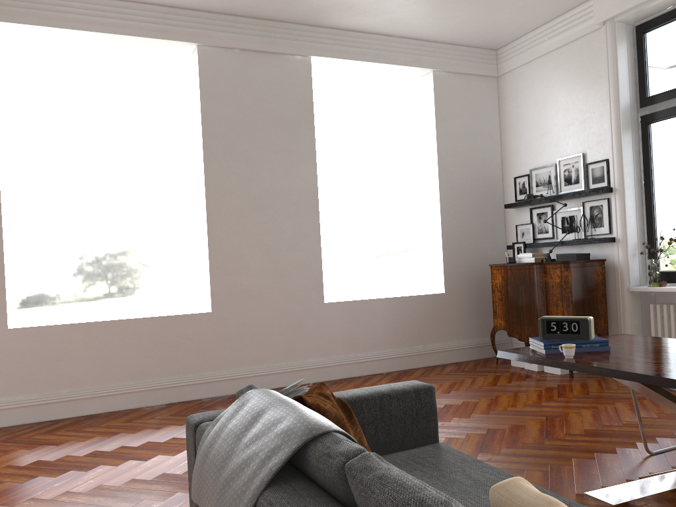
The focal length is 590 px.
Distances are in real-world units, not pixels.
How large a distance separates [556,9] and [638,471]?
16.9 ft

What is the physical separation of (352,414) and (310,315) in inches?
153

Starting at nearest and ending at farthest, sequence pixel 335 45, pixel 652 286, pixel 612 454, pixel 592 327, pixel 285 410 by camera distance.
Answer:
pixel 285 410 < pixel 592 327 < pixel 612 454 < pixel 652 286 < pixel 335 45

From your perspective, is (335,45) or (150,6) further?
(335,45)

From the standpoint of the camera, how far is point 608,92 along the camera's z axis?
6118 mm

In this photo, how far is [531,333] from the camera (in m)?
6.39

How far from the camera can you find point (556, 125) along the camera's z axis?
684 cm

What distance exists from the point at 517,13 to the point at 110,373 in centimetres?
578

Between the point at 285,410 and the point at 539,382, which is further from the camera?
the point at 539,382

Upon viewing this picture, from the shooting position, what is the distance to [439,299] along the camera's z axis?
726cm

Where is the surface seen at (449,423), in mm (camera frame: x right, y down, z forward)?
(878, 1234, 4593)

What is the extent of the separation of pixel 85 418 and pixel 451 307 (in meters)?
4.30

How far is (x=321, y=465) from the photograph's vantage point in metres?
1.66

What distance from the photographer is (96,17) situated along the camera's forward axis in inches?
222

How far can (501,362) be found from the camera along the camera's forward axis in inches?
282

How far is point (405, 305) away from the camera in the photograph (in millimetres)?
7043

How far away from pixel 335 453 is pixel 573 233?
5.77 metres

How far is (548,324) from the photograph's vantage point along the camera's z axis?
323 centimetres

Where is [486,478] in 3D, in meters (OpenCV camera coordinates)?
(0.60, 0.86, 2.37)

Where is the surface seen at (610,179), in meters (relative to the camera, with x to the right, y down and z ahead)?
(2.87, -0.91, 6.16)

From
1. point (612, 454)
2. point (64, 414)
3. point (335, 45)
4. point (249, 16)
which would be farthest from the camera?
point (335, 45)

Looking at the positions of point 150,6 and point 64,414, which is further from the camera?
point 150,6

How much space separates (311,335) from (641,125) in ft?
13.6
